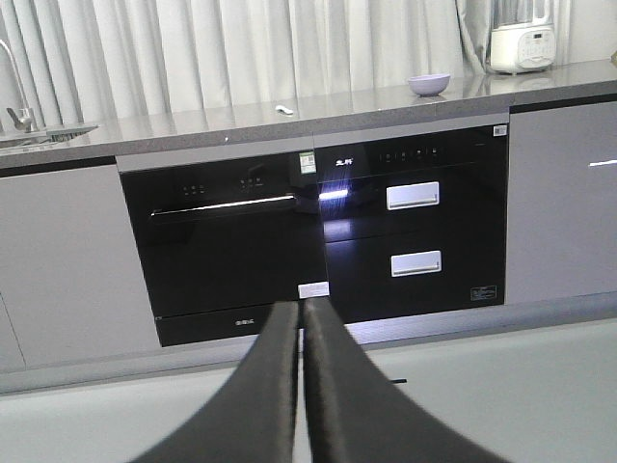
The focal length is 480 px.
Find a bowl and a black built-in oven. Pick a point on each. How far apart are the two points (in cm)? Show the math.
Bowl: pixel (429, 86), depth ~ 149.2 cm
Black built-in oven: pixel (227, 251), depth ~ 152.1 cm
Offset across the image ~ 81.5 cm
Depth offset = 152.1 - 149.2 = 2.9 cm
Total distance = sqrt(offset across the image**2 + depth offset**2) = sqrt(81.5**2 + 2.9**2) = 81.6 cm
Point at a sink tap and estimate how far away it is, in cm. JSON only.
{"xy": [26, 120], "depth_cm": 181.8}
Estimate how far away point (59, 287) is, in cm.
152.5
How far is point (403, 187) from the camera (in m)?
1.489
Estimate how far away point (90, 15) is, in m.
1.912
